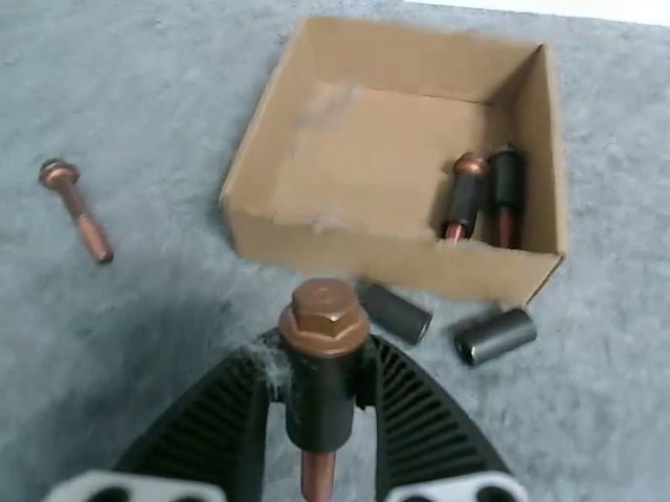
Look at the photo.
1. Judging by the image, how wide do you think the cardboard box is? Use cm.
15.5 centimeters
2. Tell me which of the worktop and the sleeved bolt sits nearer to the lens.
the sleeved bolt
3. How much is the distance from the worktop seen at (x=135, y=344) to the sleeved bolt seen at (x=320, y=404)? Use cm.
14.9 centimeters
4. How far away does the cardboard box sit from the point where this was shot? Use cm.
22.6 centimeters
